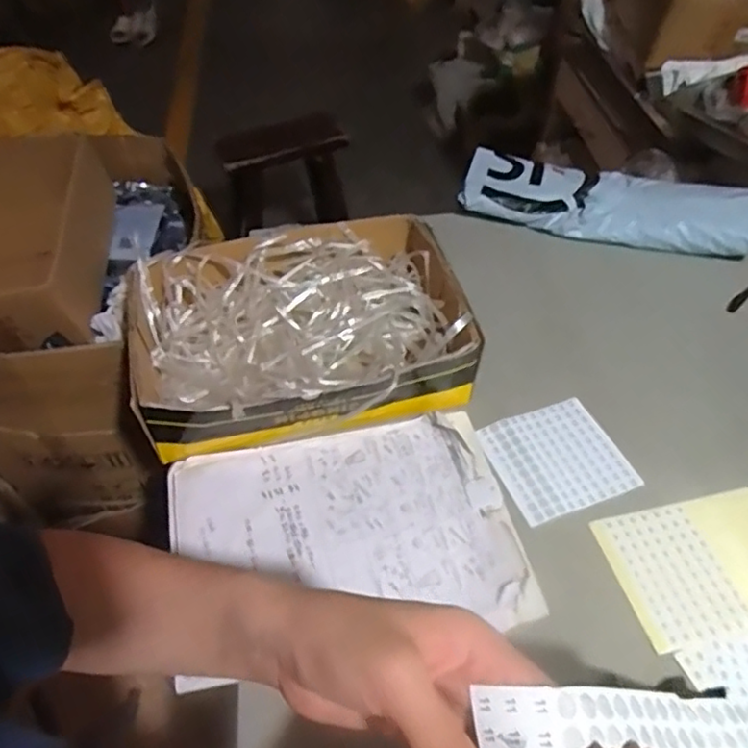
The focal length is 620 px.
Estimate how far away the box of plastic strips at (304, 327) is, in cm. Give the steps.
Edge pixels: (127, 368), (468, 300)
True size ~ 38.5 cm
Size in the image = sqrt((468 - 127)**2 + (368 - 300)**2) = 348 px
Depth = focal length * true size / size in the image = 620 * 38.5 / 348 = 68.6 cm
